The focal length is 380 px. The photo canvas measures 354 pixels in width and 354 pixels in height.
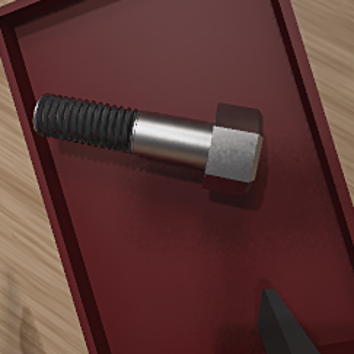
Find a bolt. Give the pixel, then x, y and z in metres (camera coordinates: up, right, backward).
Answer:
[164,136], at (0.014, -0.004, -0.119)

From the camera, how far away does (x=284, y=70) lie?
0.131m

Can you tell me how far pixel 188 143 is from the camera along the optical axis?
11.9 centimetres

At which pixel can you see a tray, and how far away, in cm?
(154, 220), 14.6 cm

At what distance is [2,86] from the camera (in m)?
0.145

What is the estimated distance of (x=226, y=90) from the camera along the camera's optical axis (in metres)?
0.134

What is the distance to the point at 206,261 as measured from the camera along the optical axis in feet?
0.482
